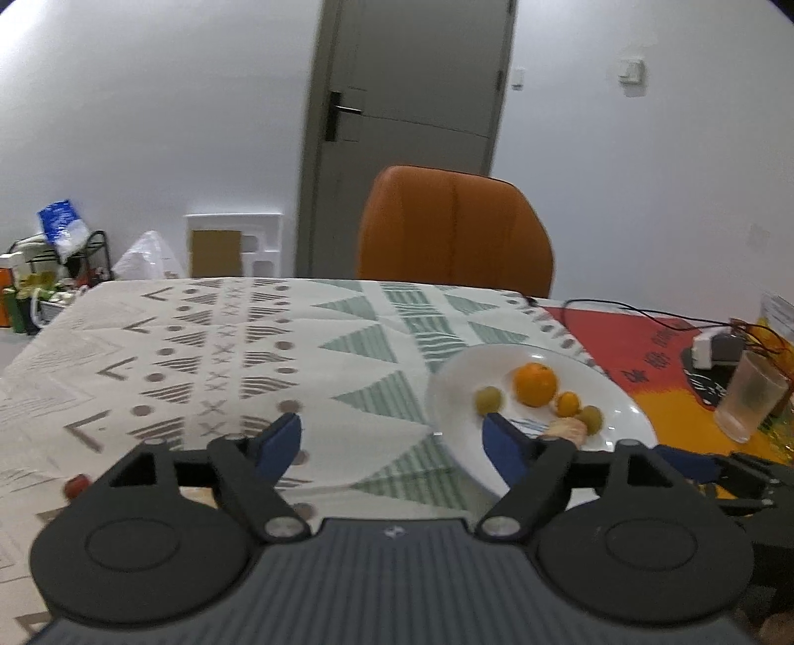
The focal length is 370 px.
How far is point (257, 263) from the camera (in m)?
1.609
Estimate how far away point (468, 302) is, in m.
0.519
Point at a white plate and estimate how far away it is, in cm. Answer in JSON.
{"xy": [481, 366], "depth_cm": 33.1}
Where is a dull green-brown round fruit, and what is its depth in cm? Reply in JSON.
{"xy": [489, 397], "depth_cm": 30.1}
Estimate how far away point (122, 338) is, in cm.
32.7
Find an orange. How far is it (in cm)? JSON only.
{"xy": [533, 381], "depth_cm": 31.8}
